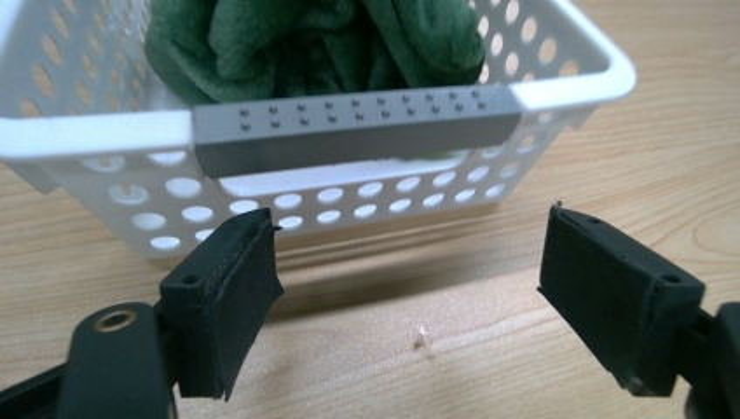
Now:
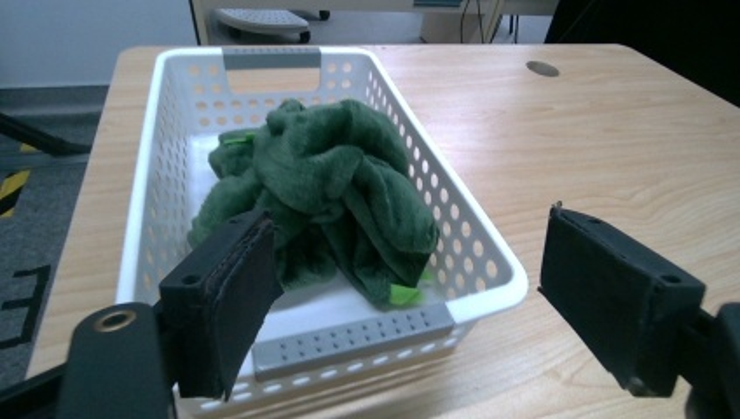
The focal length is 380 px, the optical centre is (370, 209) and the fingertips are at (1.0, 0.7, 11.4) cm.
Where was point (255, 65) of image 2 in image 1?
out of view
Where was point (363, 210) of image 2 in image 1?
[383, 1]
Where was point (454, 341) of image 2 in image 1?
[501, 190]
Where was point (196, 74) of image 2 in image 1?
out of view
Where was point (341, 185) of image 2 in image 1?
out of view
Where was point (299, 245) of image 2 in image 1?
[293, 63]
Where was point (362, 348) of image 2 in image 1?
[377, 128]
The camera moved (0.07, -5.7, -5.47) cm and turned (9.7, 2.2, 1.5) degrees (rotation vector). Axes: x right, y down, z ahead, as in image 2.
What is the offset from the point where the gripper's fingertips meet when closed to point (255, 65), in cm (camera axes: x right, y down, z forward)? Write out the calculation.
In image 1: out of view, so can't triangulate
Estimated depth ~ 31.3 cm
Right of the camera = (x - centre x) * depth / focal length = (255 - 370) * 31.3 / 380 = -9.5 cm
Down from the camera = (y - centre y) * depth / focal length = (65 - 209) * 31.3 / 380 = -11.9 cm
Offset = (right, down, depth) - fingertips = (-9.5, -11.9, 31.3) - (1.0, 0.7, 11.4) = (-10.5, -12.6, 19.9) cm
Between the fingers? no
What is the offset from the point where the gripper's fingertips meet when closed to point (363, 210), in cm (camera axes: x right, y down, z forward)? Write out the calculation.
In image 1: (383, 1)
Lens distortion: small
With the camera's turn undone = (383, 1) rotated by (-9.7, -2.2, -1.5) degrees = (364, 78)
Disparity in y = 78 - 210 = -132 px
Pixels from centre = 78 - 209 = -131 px
Depth = (focal length * move down - pixels from centre * move ahead) / disparity = (380 * (-5.7) - (-131) * (-5.47)) / (-132) = (-2166 - 716.57) / (-132) = -2882.57 / (-132) = 21.8 cm
Right of the camera = (x - centre x) * depth / focal length = (363 - 370) * 21.8 / 380 = -0.4 cm
Down from the camera = (y - centre y) * depth / focal length = (210 - 209) * 21.8 / 380 = 0.1 cm
Offset = (right, down, depth) - fingertips = (-0.4, 0.1, 21.8) - (1.0, 0.7, 11.4) = (-1.4, -0.6, 10.4) cm
Between the fingers? no
